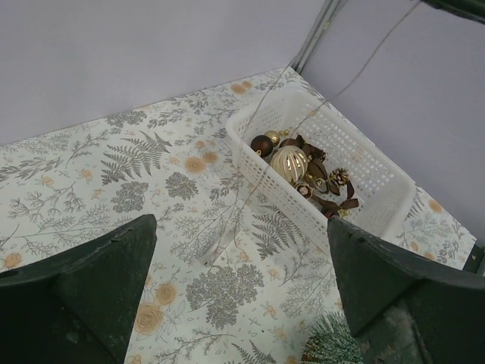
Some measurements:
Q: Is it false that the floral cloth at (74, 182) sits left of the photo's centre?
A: no
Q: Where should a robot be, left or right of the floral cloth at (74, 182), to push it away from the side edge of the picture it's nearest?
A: left
